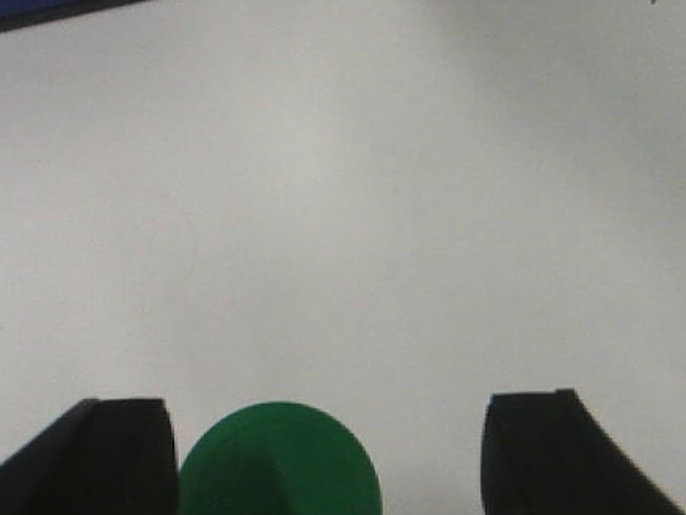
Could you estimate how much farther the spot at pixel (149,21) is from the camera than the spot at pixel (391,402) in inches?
4.4 inches

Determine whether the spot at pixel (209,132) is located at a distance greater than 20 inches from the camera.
No

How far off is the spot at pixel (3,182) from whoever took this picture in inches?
12.5 inches

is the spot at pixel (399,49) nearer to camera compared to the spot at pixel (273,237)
No

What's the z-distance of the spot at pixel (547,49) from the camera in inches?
13.8 inches

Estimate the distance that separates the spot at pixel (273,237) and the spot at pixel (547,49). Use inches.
6.1 inches

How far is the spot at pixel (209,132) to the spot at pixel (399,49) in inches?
3.8 inches

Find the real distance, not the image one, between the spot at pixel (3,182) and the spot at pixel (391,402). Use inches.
7.2 inches

